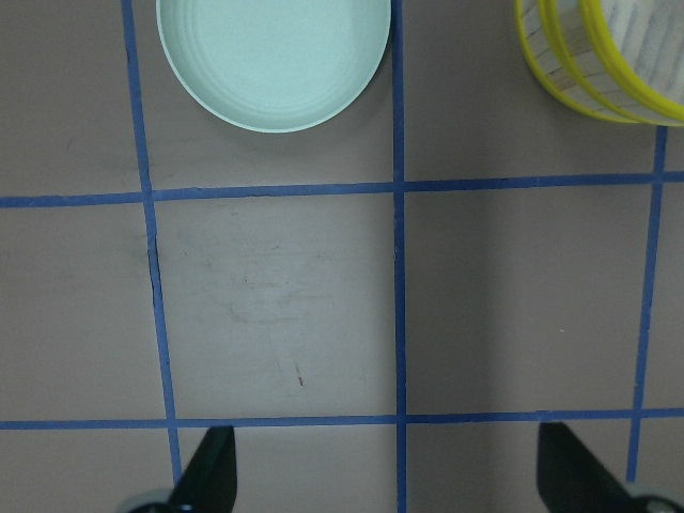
the point at x=378, y=315 camera distance: 19.4 in
the empty pale-green plate at x=273, y=53 camera distance: 17.5 in
range the empty pale-green plate at x=273, y=53 to the point at x=378, y=315: 10.4 in
